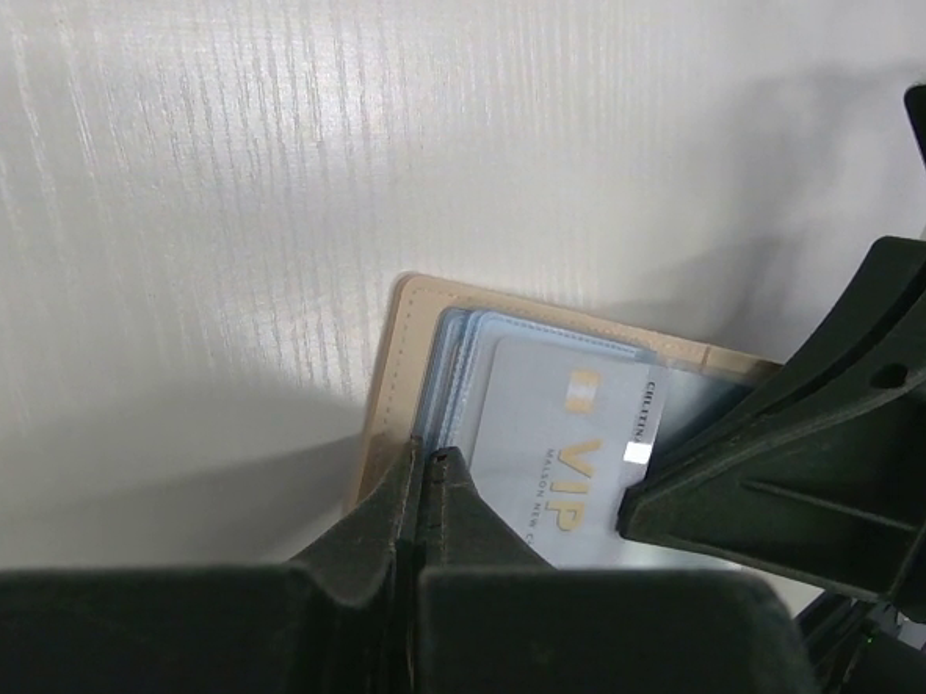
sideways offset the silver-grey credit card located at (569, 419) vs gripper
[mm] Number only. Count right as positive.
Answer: 35
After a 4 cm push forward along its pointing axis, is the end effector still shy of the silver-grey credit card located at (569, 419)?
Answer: no
